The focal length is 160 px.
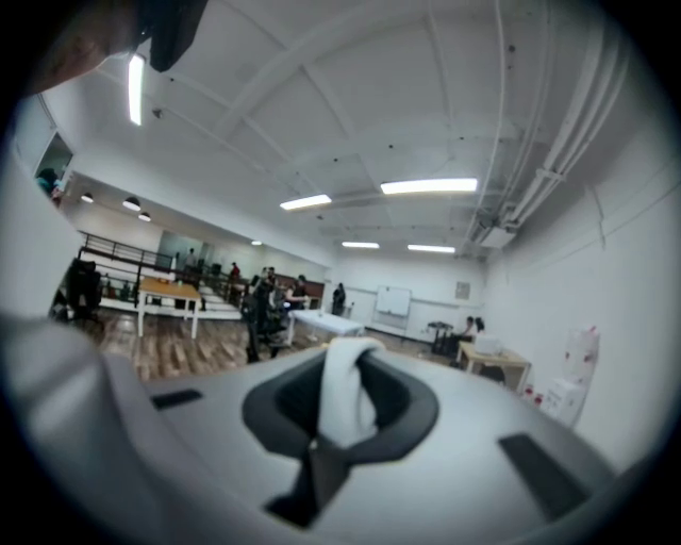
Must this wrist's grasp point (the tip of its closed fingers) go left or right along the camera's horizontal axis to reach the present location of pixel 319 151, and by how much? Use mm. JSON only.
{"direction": "left", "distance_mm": 472}

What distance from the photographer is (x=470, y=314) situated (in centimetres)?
439.4

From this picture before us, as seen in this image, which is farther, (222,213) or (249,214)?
(249,214)

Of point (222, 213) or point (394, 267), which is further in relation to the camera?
point (394, 267)

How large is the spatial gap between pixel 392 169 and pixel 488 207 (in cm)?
203.5

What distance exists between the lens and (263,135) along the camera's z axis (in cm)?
225.6

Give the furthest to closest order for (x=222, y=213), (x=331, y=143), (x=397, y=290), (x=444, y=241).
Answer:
1. (x=397, y=290)
2. (x=444, y=241)
3. (x=222, y=213)
4. (x=331, y=143)

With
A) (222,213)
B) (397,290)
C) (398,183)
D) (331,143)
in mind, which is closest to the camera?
(398,183)

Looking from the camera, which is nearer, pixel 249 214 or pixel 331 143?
pixel 331 143

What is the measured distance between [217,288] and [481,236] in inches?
317.39

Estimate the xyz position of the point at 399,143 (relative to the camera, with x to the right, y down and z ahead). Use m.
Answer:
(0.845, -1.945, 2.057)

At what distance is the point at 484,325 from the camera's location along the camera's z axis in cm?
365.8

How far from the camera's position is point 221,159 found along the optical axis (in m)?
2.788

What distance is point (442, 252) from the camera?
16.849 feet

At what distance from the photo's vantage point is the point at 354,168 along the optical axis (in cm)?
287.7

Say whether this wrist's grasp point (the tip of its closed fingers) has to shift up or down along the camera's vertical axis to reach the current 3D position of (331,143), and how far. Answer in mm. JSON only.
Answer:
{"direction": "up", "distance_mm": 2210}

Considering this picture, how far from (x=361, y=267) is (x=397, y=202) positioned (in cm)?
366.2

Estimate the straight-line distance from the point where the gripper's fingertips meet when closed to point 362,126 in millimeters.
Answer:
2842

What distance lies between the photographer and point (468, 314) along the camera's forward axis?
14.526 ft

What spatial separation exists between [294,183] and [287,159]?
0.876 meters

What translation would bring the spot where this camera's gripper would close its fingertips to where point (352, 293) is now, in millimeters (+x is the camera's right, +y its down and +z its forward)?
(316, 999, 6455)

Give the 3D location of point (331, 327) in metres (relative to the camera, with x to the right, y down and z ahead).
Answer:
(-0.233, 1.002, 2.596)

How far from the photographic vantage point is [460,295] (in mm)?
4682

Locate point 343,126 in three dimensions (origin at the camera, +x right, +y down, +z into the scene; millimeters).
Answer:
(-33, -2165, 1975)

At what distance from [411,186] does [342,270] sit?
5.321m

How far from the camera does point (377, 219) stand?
14.882 feet

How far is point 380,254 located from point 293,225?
3.471 metres
